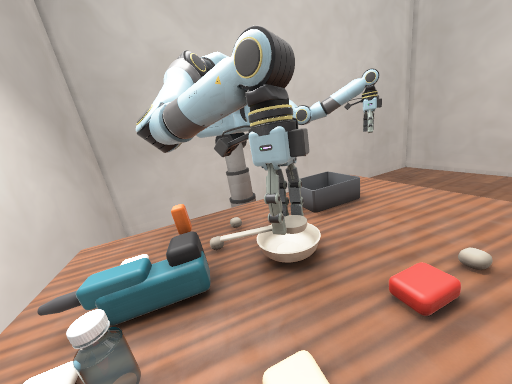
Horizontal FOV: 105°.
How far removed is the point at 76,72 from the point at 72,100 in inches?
10.04

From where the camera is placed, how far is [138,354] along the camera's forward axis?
22.1 cm

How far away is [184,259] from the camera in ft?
0.907

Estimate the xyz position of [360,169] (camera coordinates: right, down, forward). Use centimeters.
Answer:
(172.5, -37.1, 326.8)

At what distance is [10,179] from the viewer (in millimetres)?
991

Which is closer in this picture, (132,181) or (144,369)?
(144,369)

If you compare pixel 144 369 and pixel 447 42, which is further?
pixel 447 42

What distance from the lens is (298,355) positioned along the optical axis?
0.178 metres

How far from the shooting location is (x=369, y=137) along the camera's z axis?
3189 mm

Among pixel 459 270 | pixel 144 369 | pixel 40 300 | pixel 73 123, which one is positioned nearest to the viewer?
pixel 144 369

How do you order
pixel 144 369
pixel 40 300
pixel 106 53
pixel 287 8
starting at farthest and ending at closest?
1. pixel 287 8
2. pixel 106 53
3. pixel 40 300
4. pixel 144 369

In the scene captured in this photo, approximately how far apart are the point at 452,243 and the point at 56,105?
238.6 centimetres

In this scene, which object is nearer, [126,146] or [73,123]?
[73,123]

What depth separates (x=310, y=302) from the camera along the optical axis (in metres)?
0.249

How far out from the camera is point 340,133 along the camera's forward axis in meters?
2.978

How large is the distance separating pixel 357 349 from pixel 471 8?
13.643ft

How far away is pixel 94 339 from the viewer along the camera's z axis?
16.3 centimetres

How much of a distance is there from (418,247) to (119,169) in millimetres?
2490

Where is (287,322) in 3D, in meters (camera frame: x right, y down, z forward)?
(0.036, 0.151, 0.228)

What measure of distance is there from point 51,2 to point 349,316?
2.918 meters

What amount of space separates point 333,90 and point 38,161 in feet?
10.304

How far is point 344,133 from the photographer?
9.853 feet

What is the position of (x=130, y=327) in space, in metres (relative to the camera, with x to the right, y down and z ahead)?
(-0.163, 0.176, 0.257)
